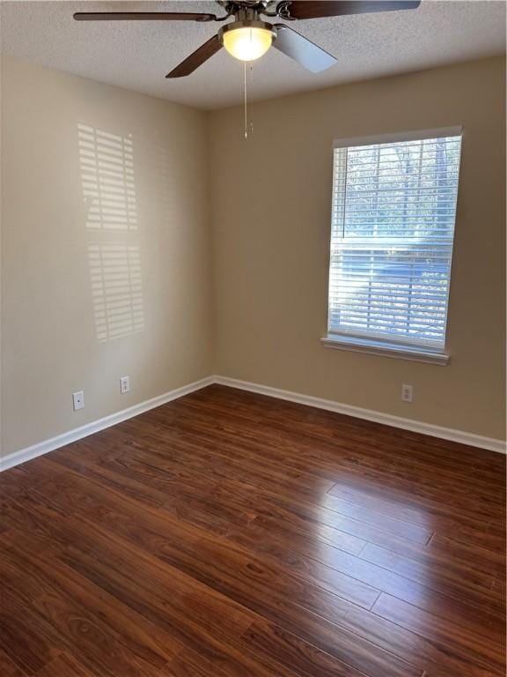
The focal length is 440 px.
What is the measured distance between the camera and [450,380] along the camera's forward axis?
10.2 feet

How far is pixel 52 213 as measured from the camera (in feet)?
9.39

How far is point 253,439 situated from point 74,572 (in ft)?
4.93

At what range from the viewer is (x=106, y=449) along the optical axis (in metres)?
3.07

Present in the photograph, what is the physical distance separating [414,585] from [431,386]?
5.22 ft

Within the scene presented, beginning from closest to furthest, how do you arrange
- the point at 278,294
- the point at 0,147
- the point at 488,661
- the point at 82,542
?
the point at 488,661 < the point at 82,542 < the point at 0,147 < the point at 278,294

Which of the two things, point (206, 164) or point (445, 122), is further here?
point (206, 164)

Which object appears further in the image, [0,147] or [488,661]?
[0,147]

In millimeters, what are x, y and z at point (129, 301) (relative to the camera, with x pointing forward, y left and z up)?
(3457, 965, 292)

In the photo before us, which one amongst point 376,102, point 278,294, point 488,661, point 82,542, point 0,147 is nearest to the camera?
point 488,661

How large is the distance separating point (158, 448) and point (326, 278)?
5.95 feet

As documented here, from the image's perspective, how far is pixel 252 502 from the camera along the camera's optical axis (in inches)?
96.6

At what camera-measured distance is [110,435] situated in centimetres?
329

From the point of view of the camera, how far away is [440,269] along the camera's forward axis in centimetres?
302

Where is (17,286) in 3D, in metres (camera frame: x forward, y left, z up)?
(2.74, 1.46, 0.32)

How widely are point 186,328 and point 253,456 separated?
152 centimetres

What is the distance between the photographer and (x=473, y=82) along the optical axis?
2.72 m

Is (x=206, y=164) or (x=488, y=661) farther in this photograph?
(x=206, y=164)

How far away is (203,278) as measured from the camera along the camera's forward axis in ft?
13.6

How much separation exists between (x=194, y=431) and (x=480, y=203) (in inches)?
98.5

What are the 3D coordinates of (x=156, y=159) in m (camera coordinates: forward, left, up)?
(3.54, 0.78, 1.42)

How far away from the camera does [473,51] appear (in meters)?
2.53

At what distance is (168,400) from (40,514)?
65.7 inches
